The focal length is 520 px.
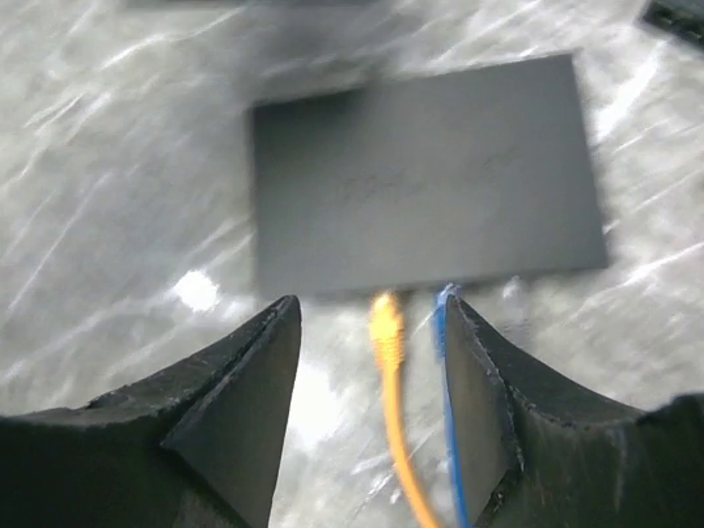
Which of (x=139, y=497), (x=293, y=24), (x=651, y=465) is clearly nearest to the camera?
(x=651, y=465)

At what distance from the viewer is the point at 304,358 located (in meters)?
0.260

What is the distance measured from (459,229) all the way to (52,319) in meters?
0.229

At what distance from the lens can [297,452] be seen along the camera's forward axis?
0.836 ft

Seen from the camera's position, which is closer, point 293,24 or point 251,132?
point 251,132

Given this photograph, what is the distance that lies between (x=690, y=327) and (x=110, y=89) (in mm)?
334

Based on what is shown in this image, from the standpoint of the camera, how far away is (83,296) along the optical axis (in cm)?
29.4

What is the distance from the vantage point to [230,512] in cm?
9.0

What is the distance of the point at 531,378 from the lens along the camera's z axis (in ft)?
0.283

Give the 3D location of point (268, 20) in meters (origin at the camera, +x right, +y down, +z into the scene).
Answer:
(-0.047, -0.139, 0.291)

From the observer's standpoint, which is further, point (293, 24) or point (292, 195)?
point (293, 24)

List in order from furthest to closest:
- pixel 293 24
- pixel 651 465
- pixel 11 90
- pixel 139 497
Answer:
1. pixel 11 90
2. pixel 293 24
3. pixel 139 497
4. pixel 651 465

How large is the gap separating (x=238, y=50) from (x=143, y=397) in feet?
0.845

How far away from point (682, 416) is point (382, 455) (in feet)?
0.746

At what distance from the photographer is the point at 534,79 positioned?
0.227 meters

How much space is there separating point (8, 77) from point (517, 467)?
379 mm

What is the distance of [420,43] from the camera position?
26.7 cm

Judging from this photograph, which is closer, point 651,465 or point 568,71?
point 651,465

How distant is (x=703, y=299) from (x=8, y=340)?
0.360 meters

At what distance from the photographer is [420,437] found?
242 millimetres

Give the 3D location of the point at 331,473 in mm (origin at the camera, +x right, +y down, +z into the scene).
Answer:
(-9, 100, 250)

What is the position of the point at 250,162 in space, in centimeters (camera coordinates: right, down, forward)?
(-5.0, -5.1, 26.1)

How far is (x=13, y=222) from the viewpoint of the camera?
0.311m
